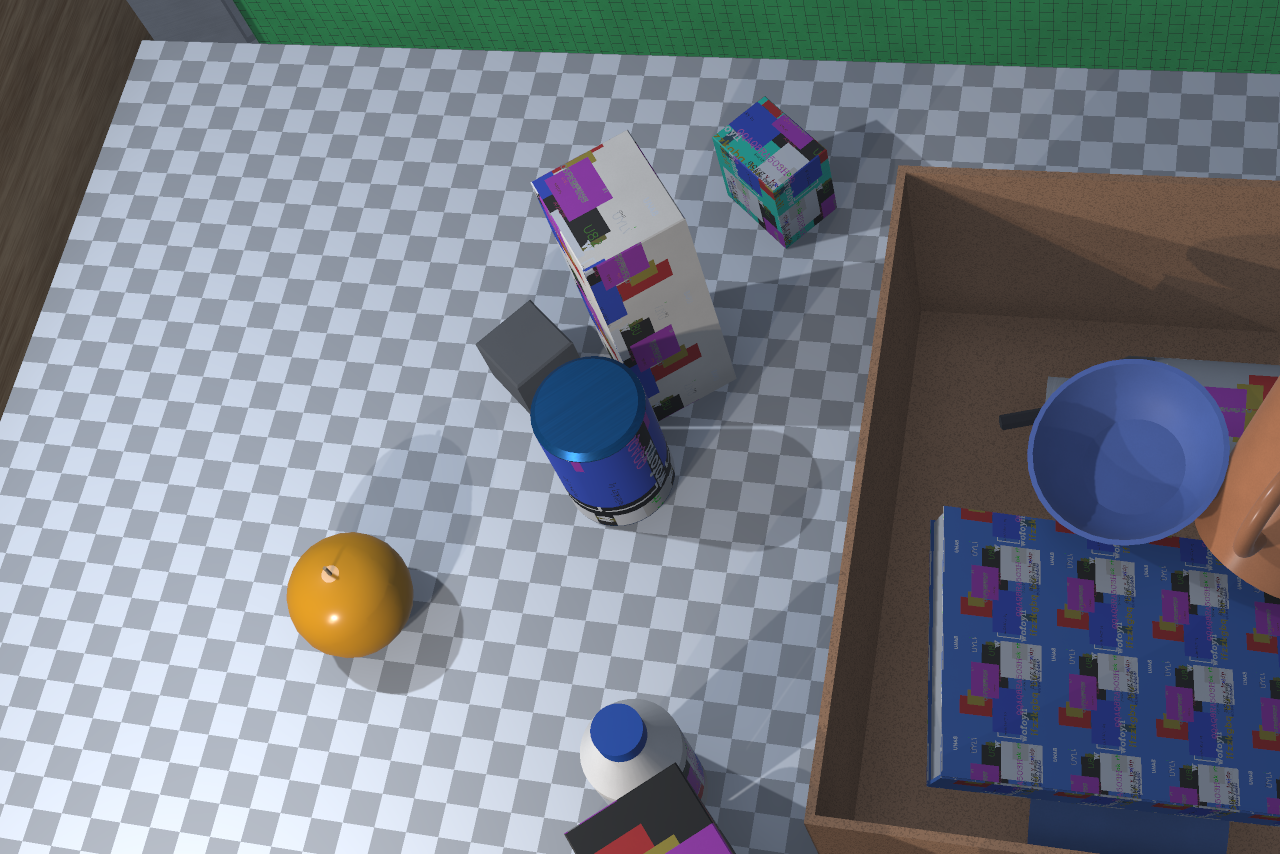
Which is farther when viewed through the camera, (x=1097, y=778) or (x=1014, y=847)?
(x=1097, y=778)

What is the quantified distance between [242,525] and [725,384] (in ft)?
1.157

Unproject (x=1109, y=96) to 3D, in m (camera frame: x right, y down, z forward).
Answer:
(0.333, -0.235, 1.247)

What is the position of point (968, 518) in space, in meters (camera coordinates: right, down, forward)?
(0.181, 0.050, 0.969)

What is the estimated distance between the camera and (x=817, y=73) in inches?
51.43

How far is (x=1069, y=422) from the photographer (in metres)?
0.998

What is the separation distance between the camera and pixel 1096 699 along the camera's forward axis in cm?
94.0

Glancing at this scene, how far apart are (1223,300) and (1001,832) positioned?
0.365 m

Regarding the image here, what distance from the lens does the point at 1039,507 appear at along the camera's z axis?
44.06 inches

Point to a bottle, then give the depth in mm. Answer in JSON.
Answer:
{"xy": [636, 749], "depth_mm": 973}

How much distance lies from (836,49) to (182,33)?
1148 mm

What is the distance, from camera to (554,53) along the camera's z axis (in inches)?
53.71

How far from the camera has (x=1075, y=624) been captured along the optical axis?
0.955 metres

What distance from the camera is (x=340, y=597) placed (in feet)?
3.643

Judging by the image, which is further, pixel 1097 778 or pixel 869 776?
pixel 869 776

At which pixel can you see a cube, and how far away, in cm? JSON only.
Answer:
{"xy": [525, 351], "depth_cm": 119.2}

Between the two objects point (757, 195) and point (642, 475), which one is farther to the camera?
point (757, 195)

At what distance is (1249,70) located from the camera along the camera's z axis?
1.456m

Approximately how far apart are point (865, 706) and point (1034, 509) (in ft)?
0.564
